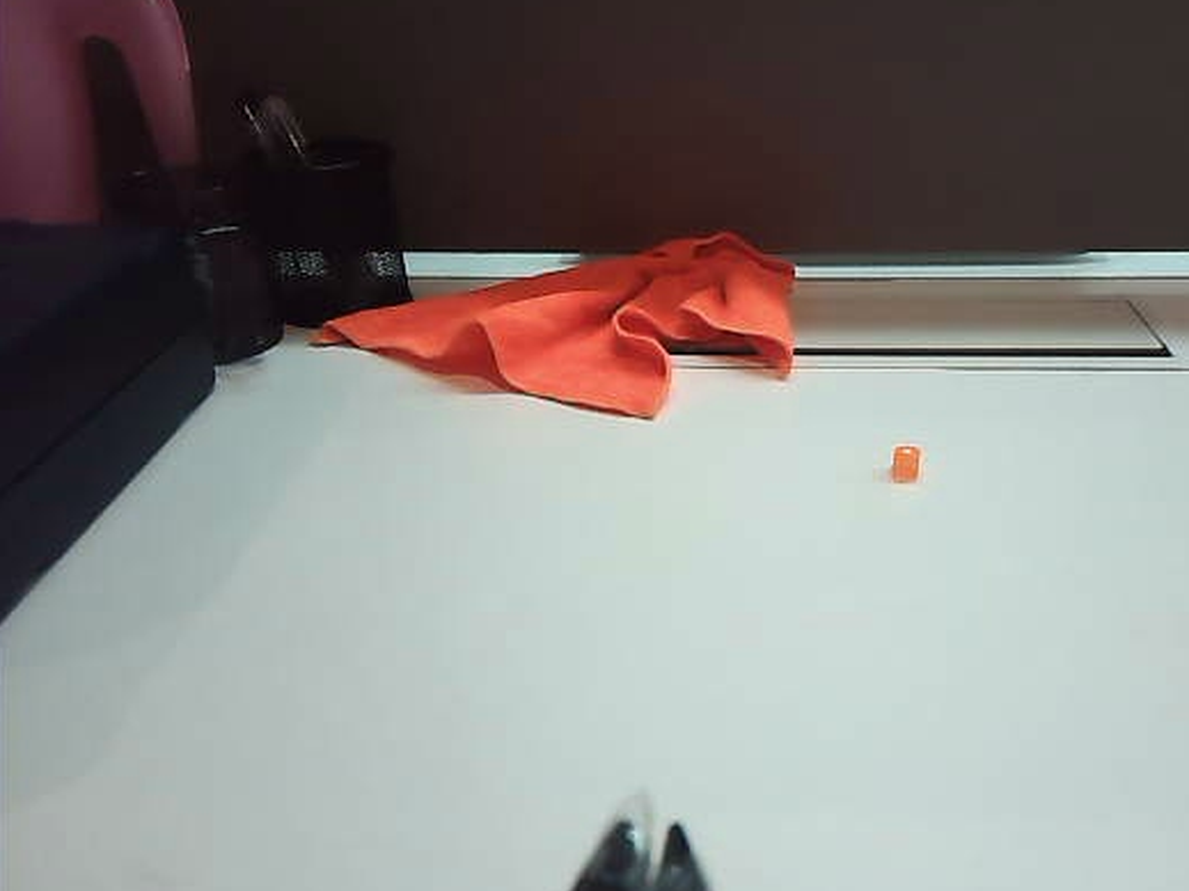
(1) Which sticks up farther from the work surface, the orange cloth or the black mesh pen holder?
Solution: the black mesh pen holder
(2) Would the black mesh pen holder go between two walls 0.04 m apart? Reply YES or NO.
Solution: NO
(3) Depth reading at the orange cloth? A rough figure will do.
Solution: ~0.59 m
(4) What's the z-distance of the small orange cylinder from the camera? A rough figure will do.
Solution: ~0.47 m
